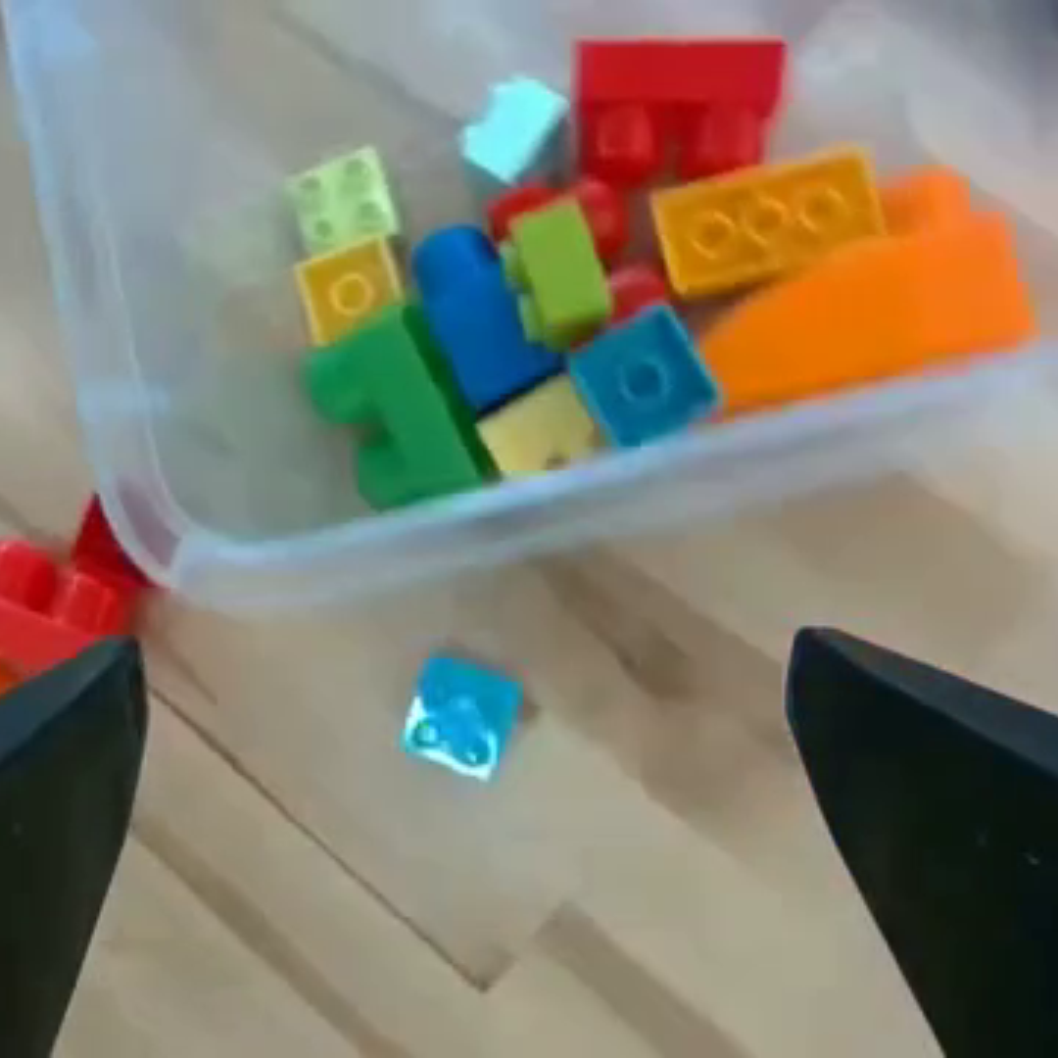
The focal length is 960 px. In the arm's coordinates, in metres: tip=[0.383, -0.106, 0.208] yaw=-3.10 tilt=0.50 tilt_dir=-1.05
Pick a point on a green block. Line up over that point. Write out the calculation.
Green block: pixel (553, 265)
Where the gripper would land: (590, 638)
Offset right in the picture: about -0.006 m
Offset up in the picture: about 0.103 m
Picture right, in the arm's axes = (cos(yaw), sin(yaw)) = (cos(-3.10), sin(-3.10)) = (-0.999, -0.042)
Picture up, in the arm's axes = (-sin(yaw), cos(yaw)) = (0.042, -0.999)
Move = offset right * picture right + offset up * picture up = -0.006 * (-0.999, -0.042) + 0.103 * (0.042, -0.999) = (0.010, -0.103) m
Goal = tip + move = (0.383, -0.106) + (0.010, -0.103) = (0.393, -0.209) m
Distance to move = sqrt(0.010^2 + (-0.103)^2) = 0.103 m
Lined up before the move (within 0.02 m)? 0.103 >= 0.02, so no
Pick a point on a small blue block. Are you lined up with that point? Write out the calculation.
Small blue block: pixel (650, 395)
Where the gripper would land: (590, 638)
Offset right in the picture: about 0.020 m
Offset up in the picture: about 0.070 m
Picture right, in the arm's axes = (cos(yaw), sin(yaw)) = (cos(-3.10), sin(-3.10)) = (-0.999, -0.042)
Picture up, in the arm's axes = (-sin(yaw), cos(yaw)) = (0.042, -0.999)
Move = offset right * picture right + offset up * picture up = 0.020 * (-0.999, -0.042) + 0.070 * (0.042, -0.999) = (-0.017, -0.071) m
Goal = tip + move = (0.383, -0.106) + (-0.017, -0.071) = (0.366, -0.177) m
Distance to move = sqrt((-0.017)^2 + (-0.071)^2) = 0.073 m
Lined up (within 0.02 m)? 0.073 >= 0.02, so no
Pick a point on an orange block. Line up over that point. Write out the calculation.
Orange block: pixel (906, 304)
Where the gripper would land: (590, 638)
Offset right in the picture: about 0.092 m
Offset up in the picture: about 0.098 m
Picture right, in the arm's axes = (cos(yaw), sin(yaw)) = (cos(-3.10), sin(-3.10)) = (-0.999, -0.042)
Picture up, in the arm's axes = (-sin(yaw), cos(yaw)) = (0.042, -0.999)
Move = offset right * picture right + offset up * picture up = 0.092 * (-0.999, -0.042) + 0.098 * (0.042, -0.999) = (-0.088, -0.102) m
Goal = tip + move = (0.383, -0.106) + (-0.088, -0.102) = (0.295, -0.208) m
Distance to move = sqrt((-0.088)^2 + (-0.102)^2) = 0.135 m
Lined up before the move (within 0.02 m)? 0.135 >= 0.02, so no
